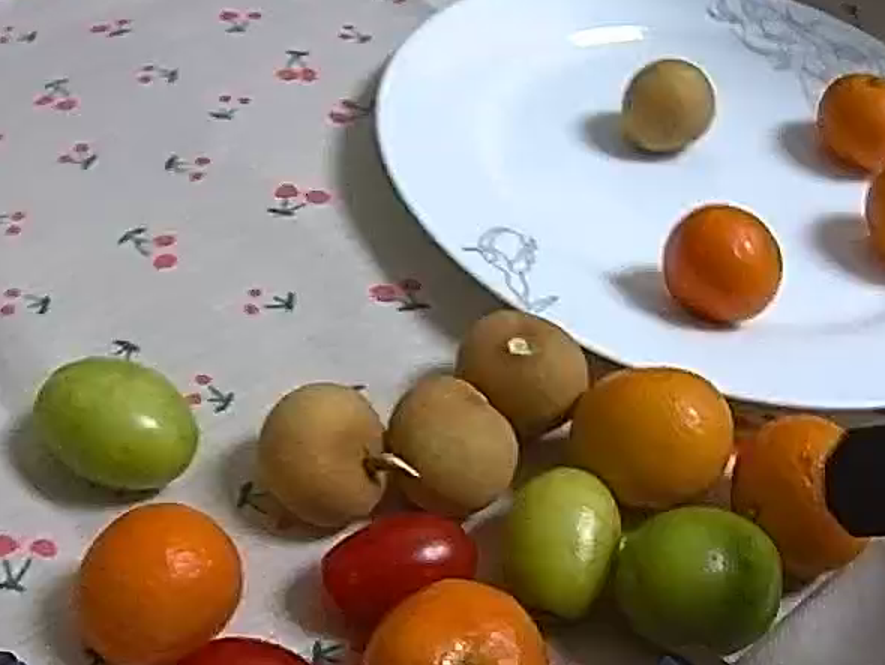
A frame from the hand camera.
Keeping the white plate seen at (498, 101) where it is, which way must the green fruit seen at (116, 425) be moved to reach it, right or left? right
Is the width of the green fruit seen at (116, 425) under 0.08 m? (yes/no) yes
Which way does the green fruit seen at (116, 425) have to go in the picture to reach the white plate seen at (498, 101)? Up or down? up
